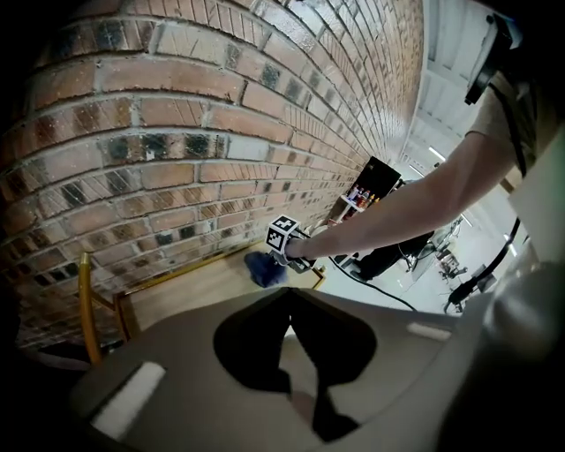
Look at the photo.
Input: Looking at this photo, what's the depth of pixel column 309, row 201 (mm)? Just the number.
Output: 799
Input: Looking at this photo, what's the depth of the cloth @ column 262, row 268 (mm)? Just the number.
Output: 421
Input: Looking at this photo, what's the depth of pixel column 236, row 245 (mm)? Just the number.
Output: 562
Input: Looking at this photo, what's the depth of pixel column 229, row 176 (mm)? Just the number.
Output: 314
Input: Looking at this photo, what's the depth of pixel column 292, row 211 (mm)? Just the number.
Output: 721
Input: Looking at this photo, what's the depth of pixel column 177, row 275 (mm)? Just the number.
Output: 303
